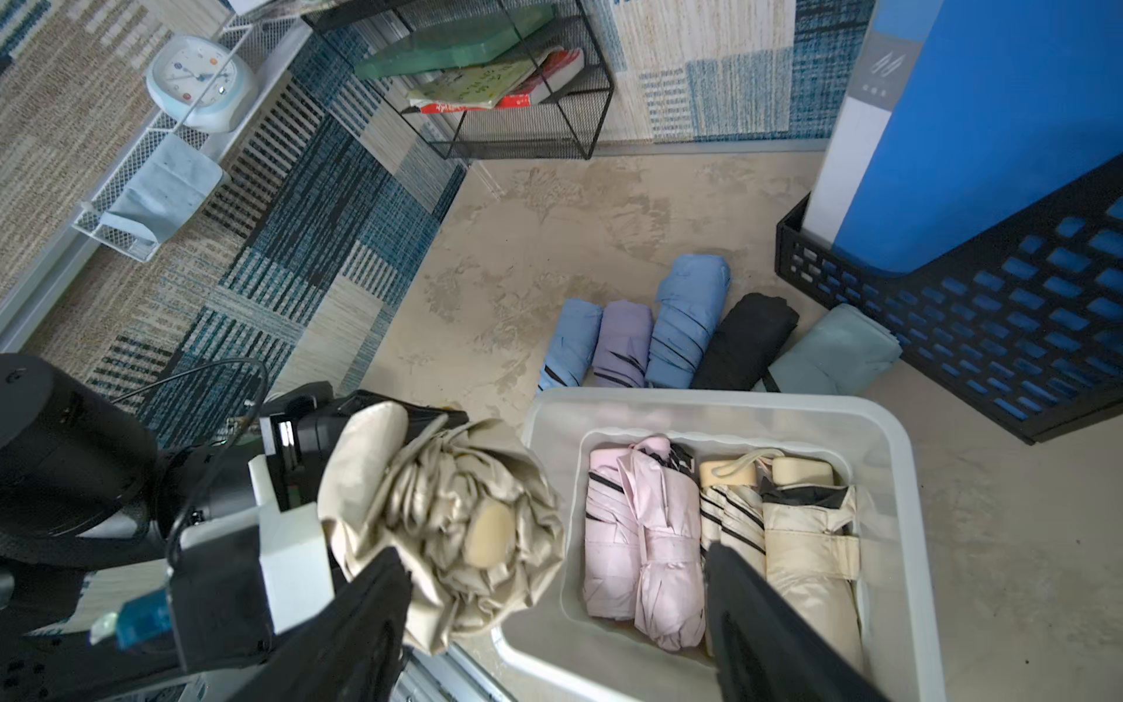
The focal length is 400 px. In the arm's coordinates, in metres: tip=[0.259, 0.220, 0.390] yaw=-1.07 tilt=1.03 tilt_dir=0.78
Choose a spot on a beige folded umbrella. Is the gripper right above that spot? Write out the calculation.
Beige folded umbrella: at (450, 522)
Going straight down, the gripper lands at: (714, 580)
Gap right in the image ≈ -0.057 m
Gap up in the image ≈ 0.016 m
Image right, in the arm's axes = (cos(yaw), sin(yaw)) = (cos(-1.07), sin(-1.07)) = (0.480, -0.877)
Image up, in the arm's axes = (-sin(yaw), cos(yaw)) = (0.877, 0.480)
Move = gap right · image right + gap up · image up = -0.057 · (0.480, -0.877) + 0.016 · (0.877, 0.480) = (-0.013, 0.058) m
Target = tip + move = (0.259, 0.220) + (-0.013, 0.058) = (0.246, 0.278) m
Length of the move = √((-0.013)² + 0.058²) = 0.059 m
Lined up (within 0.02 m)? 0.059 ≥ 0.02, so no
